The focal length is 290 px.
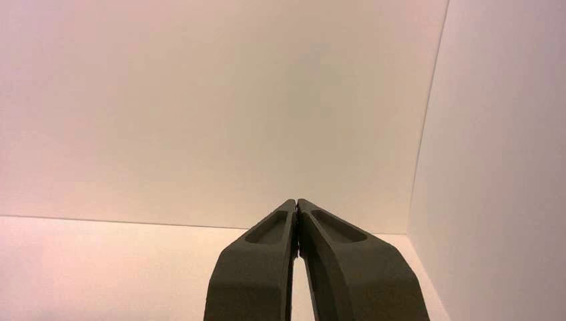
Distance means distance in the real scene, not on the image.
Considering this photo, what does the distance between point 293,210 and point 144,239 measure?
68.1cm

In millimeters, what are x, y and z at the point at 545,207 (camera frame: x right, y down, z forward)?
(327, 61, 348)

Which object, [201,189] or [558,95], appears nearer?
[558,95]

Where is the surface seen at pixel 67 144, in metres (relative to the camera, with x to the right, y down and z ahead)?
(-0.527, -0.036, 0.694)

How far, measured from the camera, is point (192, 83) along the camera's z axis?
2.032 feet

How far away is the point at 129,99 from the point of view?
0.643 metres

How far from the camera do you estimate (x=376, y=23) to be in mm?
558

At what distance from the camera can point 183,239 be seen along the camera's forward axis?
26.99 inches

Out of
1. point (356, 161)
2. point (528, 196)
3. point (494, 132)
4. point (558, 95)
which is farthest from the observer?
point (356, 161)

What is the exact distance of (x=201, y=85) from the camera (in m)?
0.619

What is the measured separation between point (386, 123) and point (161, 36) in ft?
1.689

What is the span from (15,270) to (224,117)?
0.547 m

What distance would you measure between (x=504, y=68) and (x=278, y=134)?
0.414 m

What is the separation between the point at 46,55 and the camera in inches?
24.58

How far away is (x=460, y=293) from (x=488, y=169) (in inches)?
9.04

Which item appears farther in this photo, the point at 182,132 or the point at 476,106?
the point at 182,132

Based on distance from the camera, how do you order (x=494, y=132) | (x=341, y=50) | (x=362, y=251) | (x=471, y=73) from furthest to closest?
(x=341, y=50)
(x=471, y=73)
(x=494, y=132)
(x=362, y=251)

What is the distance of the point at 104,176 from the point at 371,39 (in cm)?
70.7

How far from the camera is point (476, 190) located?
18.28 inches

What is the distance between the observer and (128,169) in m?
0.703

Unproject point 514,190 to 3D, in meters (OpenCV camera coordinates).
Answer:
(0.325, 0.044, 0.392)

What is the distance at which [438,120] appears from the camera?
573mm

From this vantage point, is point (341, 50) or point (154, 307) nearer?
point (154, 307)
